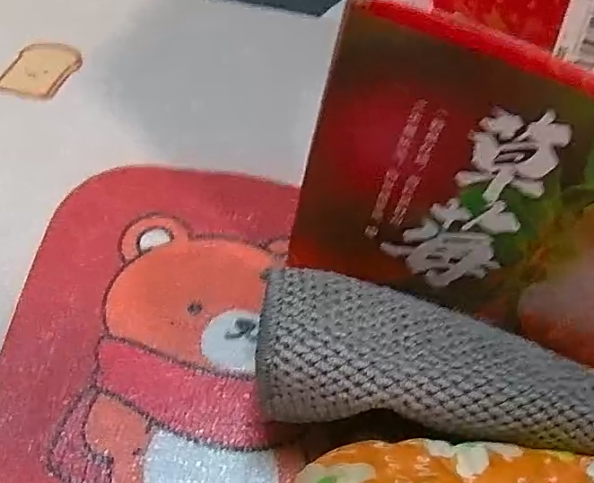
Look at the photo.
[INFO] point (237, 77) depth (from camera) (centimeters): 34.7
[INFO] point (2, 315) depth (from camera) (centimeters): 24.2
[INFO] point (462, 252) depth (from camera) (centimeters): 23.3
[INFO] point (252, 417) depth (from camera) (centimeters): 23.0
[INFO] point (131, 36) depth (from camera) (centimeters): 36.1
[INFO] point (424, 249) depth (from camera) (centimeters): 23.7
